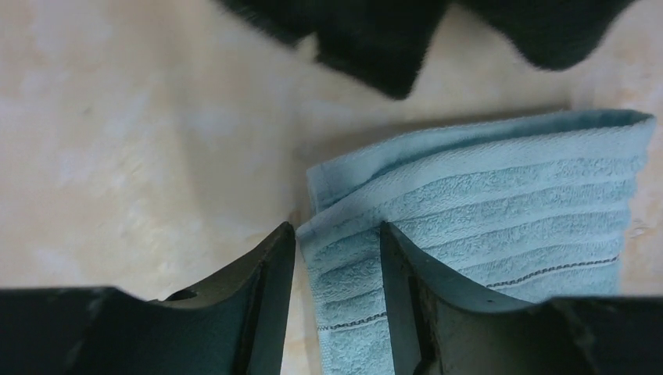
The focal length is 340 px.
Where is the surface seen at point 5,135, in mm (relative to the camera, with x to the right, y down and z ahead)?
(-124, -20, 126)

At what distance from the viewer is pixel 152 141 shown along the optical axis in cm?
13.4

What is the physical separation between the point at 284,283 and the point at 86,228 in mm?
89

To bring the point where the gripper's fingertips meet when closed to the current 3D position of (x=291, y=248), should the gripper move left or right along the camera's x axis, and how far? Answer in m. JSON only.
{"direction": "left", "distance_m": 0.019}

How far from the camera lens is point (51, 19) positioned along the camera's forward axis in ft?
0.39

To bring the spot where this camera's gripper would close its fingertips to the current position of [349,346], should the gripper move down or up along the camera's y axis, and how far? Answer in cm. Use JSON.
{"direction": "down", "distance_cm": 5.3}

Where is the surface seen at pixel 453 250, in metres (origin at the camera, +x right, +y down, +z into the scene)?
(0.051, 0.028, 0.147)

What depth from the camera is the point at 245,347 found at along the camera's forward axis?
72mm

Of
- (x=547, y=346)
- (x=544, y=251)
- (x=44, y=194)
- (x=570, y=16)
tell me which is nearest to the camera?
(x=547, y=346)

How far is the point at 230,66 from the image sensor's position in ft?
0.43

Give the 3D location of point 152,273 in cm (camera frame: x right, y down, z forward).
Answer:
(-8.1, 3.8, 14.8)

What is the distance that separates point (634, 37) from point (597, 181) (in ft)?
0.23

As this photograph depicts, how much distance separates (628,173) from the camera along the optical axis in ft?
0.48

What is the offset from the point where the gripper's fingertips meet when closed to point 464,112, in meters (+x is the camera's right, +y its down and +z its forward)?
(0.057, -0.053, 0.002)

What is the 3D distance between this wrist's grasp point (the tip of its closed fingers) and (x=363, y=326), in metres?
0.04

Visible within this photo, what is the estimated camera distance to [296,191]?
14.9 centimetres

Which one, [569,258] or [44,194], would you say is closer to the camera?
[44,194]

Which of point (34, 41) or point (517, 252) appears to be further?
point (517, 252)

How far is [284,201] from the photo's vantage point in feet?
0.49

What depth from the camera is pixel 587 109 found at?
0.478 feet

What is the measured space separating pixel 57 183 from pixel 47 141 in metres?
0.02

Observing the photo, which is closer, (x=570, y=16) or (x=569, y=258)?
(x=570, y=16)

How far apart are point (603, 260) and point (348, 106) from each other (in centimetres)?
14.3

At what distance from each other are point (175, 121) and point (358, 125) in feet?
0.24

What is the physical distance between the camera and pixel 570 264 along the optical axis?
0.16 metres

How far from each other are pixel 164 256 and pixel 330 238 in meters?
0.07

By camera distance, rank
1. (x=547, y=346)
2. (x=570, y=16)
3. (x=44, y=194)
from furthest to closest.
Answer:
(x=44, y=194) → (x=570, y=16) → (x=547, y=346)
